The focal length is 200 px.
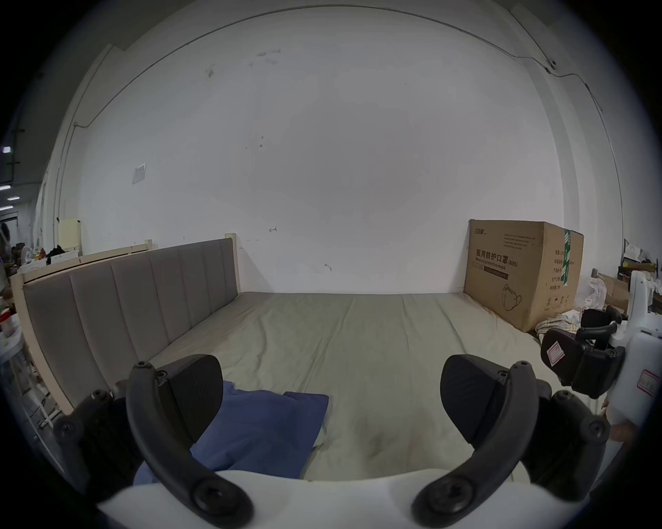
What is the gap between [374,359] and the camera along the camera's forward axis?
1.814 ft

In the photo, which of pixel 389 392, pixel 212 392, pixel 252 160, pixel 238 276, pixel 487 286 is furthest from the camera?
pixel 238 276

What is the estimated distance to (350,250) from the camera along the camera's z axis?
1.130 metres

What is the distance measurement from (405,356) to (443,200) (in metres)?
0.967

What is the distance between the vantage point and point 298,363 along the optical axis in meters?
0.535

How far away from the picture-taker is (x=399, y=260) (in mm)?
1131

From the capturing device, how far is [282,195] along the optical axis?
107.8 centimetres

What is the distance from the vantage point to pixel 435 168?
3.303ft

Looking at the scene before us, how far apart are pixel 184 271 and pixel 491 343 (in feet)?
4.085

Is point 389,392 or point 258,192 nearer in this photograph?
point 389,392

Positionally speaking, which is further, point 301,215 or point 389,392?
point 301,215

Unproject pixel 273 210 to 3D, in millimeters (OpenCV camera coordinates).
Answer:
(-337, -324, 1096)

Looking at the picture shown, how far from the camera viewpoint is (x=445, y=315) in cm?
82.1

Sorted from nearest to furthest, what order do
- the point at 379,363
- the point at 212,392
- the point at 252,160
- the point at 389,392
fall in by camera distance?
the point at 212,392, the point at 389,392, the point at 379,363, the point at 252,160

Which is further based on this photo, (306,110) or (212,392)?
(306,110)

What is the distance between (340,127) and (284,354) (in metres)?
1.198

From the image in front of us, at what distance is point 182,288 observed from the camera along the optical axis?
64.3 centimetres

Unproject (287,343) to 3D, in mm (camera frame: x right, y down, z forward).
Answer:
(-152, 271, 636)

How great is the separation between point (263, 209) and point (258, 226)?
104 millimetres

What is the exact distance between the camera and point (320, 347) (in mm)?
620

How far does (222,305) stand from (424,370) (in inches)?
38.47

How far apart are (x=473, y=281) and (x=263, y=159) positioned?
4.948 feet

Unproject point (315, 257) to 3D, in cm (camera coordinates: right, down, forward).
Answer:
(-9.1, -4.8, 114.4)
